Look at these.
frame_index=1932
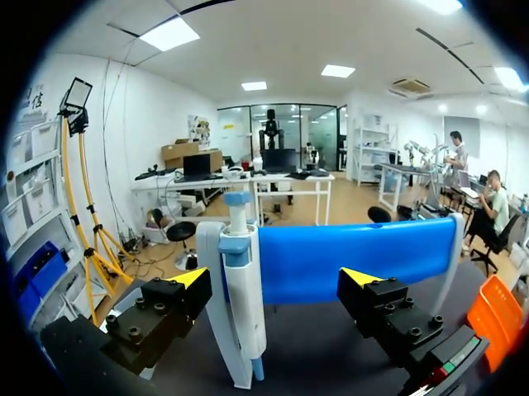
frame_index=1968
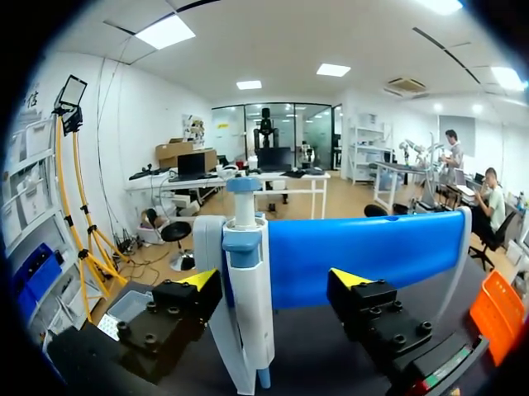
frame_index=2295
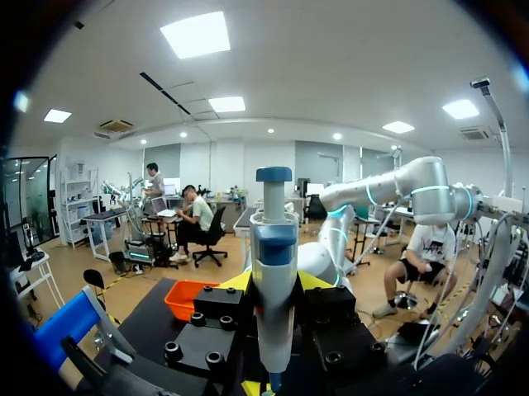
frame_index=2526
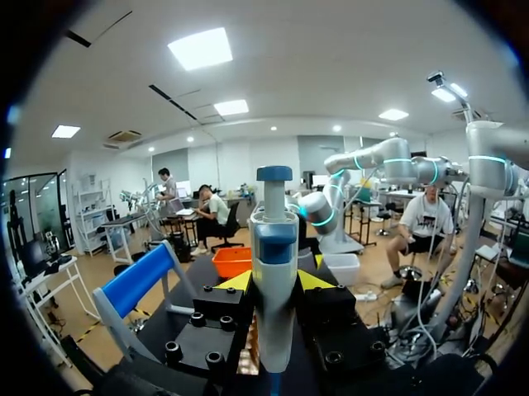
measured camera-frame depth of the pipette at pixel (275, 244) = 0.3 ft
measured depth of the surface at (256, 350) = 1.1 ft
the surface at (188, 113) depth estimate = 9.2 ft
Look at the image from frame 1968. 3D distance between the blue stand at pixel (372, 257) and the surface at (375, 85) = 15.2 ft
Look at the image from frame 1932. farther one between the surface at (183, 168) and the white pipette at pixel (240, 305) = the surface at (183, 168)
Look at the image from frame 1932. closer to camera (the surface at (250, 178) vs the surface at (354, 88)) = the surface at (250, 178)
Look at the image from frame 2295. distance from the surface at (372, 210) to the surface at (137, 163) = 24.4 ft
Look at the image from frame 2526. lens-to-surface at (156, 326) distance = 1.2 ft
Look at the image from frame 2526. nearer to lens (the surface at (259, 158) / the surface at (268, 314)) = the surface at (268, 314)
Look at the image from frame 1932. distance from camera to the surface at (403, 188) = 11.0 ft
